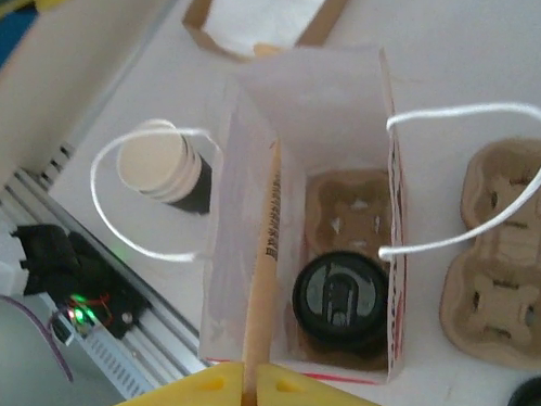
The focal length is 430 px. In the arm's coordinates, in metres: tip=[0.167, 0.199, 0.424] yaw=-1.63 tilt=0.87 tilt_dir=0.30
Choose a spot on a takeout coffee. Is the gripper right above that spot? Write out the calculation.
Takeout coffee: at (339, 297)
Spot straight below the gripper: (394, 377)
Offset right in the image ≈ -0.029 m
Offset up in the image ≈ 0.065 m
Image right, in the arm's axes = (cos(yaw), sin(yaw)) = (cos(-1.63), sin(-1.63)) = (-0.059, -0.998)
Image up, in the arm's axes = (-sin(yaw), cos(yaw)) = (0.998, -0.059)
Move = offset right · image right + offset up · image up = -0.029 · (-0.059, -0.998) + 0.065 · (0.998, -0.059) = (0.067, 0.025) m
New position = tip + move = (0.167, 0.199) + (0.067, 0.025) = (0.234, 0.224) m
Length of the move = √(0.067² + 0.025²) = 0.072 m
Lined up (within 0.02 m)? 0.072 ≥ 0.02, so no
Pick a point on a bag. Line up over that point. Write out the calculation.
Bag: at (323, 110)
Spot straight below the gripper: (394, 377)
Offset right in the image ≈ -0.023 m
Offset up in the image ≈ 0.218 m
Image right, in the arm's axes = (cos(yaw), sin(yaw)) = (cos(-1.63), sin(-1.63)) = (-0.059, -0.998)
Image up, in the arm's axes = (-sin(yaw), cos(yaw)) = (0.998, -0.059)
Move = offset right · image right + offset up · image up = -0.023 · (-0.059, -0.998) + 0.218 · (0.998, -0.059) = (0.219, 0.010) m
New position = tip + move = (0.167, 0.199) + (0.219, 0.010) = (0.386, 0.209) m
Length of the move = √(0.219² + 0.010²) = 0.219 m
Lined up already (within 0.02 m)? 0.219 ≥ 0.02, so no
